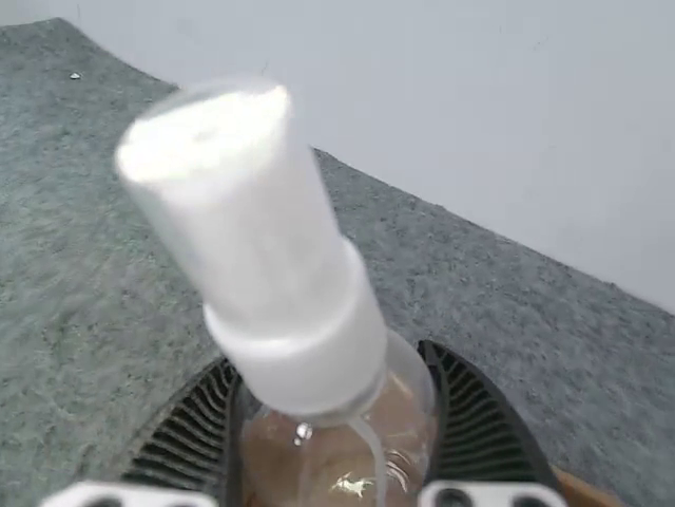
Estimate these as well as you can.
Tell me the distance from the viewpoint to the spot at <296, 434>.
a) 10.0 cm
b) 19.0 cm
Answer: a)
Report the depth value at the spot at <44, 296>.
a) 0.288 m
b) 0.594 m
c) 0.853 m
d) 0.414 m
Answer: a)
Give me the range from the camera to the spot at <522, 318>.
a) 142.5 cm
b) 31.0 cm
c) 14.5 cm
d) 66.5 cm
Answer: b)
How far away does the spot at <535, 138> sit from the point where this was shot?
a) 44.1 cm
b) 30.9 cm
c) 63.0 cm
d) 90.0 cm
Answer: b)
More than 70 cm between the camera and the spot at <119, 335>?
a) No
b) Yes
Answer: a)
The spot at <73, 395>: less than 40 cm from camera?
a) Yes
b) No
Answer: a)
